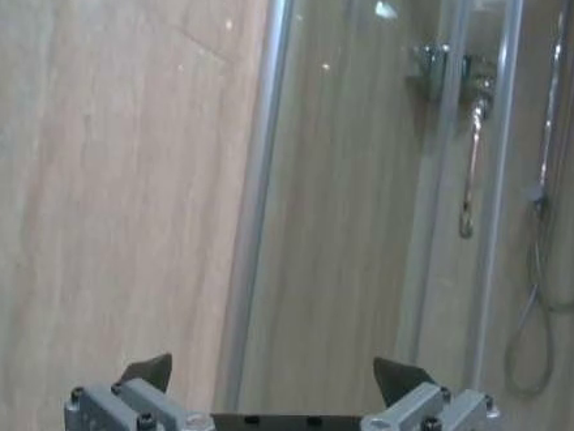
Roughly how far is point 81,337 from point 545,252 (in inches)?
49.18

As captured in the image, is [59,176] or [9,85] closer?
[9,85]

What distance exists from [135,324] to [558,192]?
120.6 centimetres

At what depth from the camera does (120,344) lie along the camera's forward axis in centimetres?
69.6

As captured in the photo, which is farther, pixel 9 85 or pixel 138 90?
pixel 138 90

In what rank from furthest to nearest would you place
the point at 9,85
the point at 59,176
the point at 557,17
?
the point at 557,17, the point at 59,176, the point at 9,85

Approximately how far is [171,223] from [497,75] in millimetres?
562

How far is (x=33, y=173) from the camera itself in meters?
0.575

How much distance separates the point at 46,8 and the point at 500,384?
133.7 centimetres

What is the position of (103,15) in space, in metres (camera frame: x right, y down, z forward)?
(-0.284, -0.232, 0.636)

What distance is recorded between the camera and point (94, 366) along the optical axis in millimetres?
664

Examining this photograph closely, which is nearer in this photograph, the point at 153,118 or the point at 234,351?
the point at 153,118

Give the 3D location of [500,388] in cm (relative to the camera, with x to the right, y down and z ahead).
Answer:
(61.2, 37.5, 126.3)

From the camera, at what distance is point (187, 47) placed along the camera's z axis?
2.483ft

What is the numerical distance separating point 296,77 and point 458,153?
1.380 feet

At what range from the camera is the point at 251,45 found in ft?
2.864

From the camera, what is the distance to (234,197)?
869 millimetres

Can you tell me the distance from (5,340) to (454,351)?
651 mm

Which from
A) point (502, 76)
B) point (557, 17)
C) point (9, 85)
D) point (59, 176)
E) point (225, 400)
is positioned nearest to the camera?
point (9, 85)

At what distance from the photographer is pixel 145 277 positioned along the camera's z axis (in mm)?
725

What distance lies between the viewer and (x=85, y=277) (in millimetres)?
643

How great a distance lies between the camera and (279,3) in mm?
892

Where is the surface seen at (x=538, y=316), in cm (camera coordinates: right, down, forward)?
(71.9, 21.9, 127.1)
